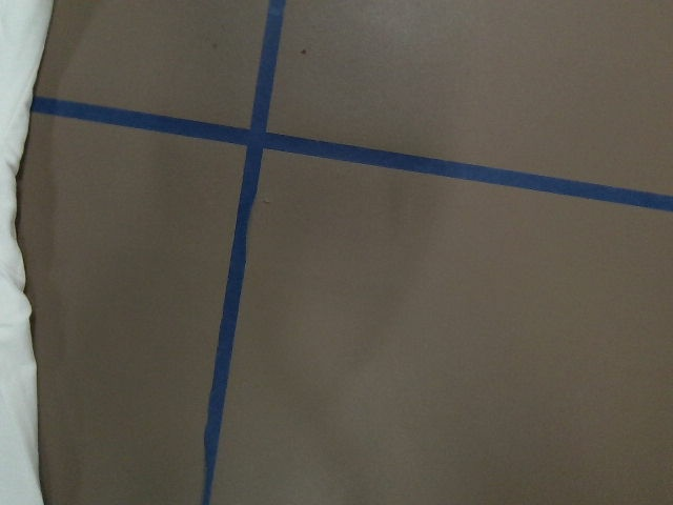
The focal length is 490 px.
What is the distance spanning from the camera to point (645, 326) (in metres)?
0.32

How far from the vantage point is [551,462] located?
32.0 centimetres

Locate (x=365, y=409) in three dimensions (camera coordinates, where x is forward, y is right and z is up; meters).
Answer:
(0.313, 0.018, -0.102)

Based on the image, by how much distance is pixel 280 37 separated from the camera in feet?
0.97

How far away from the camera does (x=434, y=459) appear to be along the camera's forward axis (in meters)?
0.32

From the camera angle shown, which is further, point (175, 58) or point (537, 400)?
point (537, 400)

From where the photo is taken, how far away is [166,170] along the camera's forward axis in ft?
0.98

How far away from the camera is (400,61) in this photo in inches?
11.83

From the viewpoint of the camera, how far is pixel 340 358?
310 mm

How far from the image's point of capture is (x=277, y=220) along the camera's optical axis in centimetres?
30.3

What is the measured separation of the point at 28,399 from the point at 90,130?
6.64 inches

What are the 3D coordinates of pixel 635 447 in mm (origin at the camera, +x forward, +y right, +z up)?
(322, 198, -131)

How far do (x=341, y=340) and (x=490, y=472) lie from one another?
0.435 ft

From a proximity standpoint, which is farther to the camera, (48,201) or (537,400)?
(537,400)

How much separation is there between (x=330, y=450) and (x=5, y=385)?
205mm

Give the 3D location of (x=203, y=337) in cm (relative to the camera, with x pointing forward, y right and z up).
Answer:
(30.5, -8.4, -5.4)

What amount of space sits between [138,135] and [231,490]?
0.23 meters

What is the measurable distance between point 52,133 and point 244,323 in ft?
0.54

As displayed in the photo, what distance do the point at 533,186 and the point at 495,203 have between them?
2.6 centimetres

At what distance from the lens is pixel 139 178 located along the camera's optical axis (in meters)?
0.30
